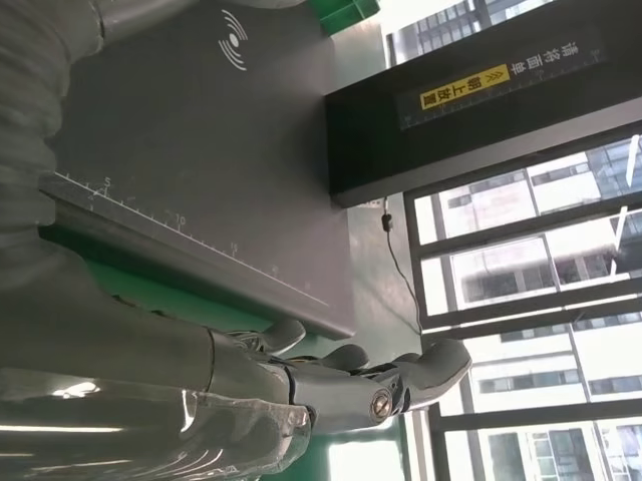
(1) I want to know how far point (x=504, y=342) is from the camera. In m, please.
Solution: 2.81 m.
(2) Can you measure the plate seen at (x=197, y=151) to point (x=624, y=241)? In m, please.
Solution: 3.10 m.
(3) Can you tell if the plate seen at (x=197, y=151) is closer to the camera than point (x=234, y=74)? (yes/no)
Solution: Yes.
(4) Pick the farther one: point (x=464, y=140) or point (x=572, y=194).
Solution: Point (x=572, y=194).
